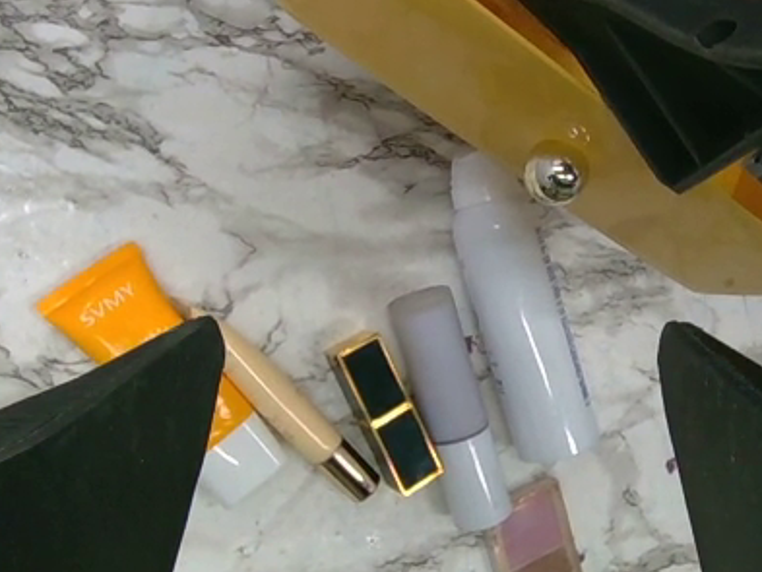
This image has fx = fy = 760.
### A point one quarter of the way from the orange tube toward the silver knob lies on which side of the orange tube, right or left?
right

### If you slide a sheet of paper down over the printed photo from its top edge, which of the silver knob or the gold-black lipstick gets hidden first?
the silver knob

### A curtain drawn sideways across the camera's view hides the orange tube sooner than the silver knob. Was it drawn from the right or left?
left

